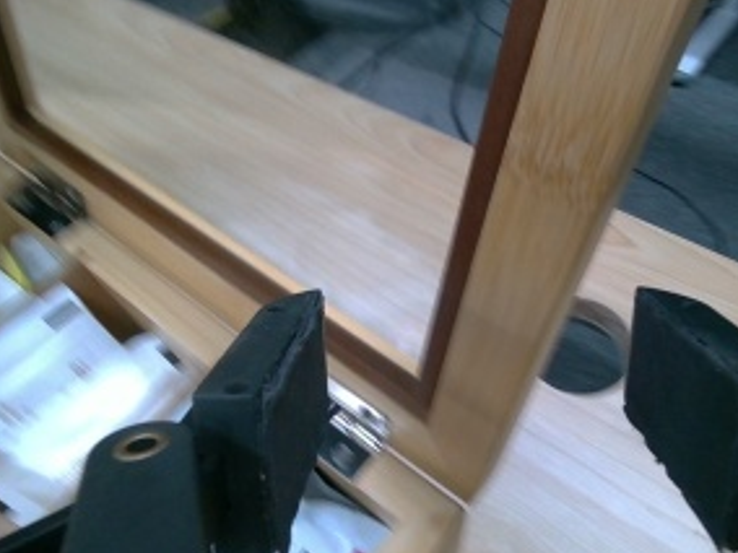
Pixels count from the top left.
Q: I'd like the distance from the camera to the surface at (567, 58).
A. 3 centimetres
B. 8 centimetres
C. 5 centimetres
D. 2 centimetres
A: B.
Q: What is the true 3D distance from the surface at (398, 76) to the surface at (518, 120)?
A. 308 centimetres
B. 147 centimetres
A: B.
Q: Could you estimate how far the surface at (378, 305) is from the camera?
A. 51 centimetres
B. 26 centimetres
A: B.
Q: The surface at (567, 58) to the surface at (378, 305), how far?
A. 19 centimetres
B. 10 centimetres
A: A.
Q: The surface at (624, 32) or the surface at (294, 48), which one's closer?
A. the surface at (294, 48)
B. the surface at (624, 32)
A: B.
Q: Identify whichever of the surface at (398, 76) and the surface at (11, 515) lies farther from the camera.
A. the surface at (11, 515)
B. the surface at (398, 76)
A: B.
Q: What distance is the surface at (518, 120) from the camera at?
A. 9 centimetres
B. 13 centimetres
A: A.
